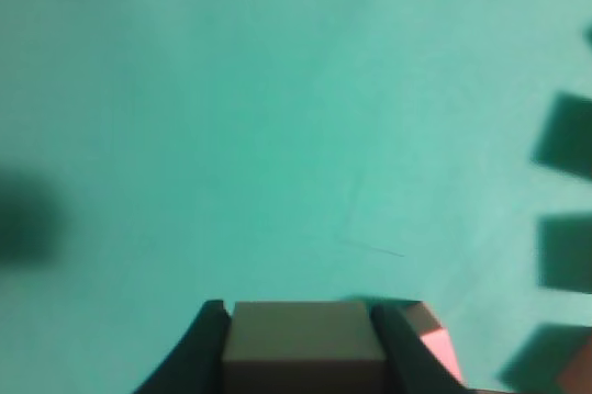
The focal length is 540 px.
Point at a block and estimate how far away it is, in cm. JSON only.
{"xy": [304, 363], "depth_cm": 9.4}
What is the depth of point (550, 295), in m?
0.228
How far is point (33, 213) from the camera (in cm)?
22.1
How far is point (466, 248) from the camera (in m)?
0.225
